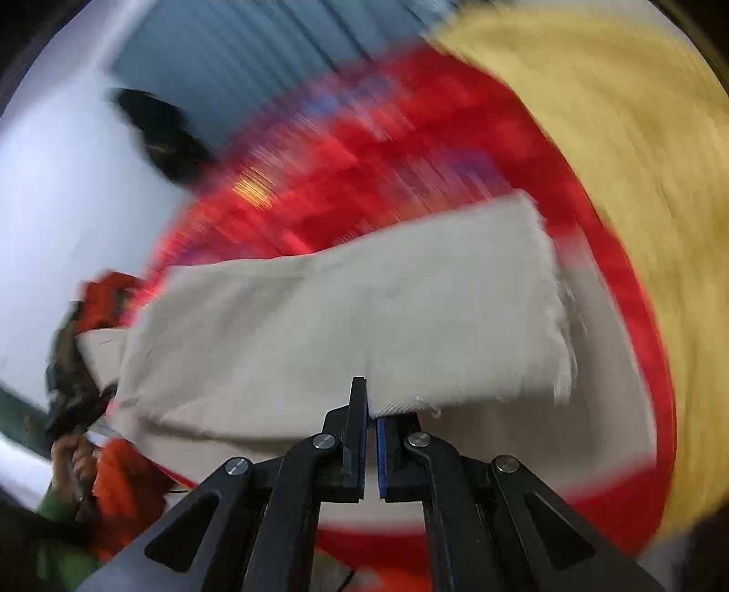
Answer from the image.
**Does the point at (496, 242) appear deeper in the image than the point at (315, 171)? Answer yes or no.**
No.

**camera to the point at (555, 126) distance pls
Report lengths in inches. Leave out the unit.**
9.3

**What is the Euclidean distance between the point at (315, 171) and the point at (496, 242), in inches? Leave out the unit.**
15.2

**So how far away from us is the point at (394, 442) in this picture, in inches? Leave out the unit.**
3.2

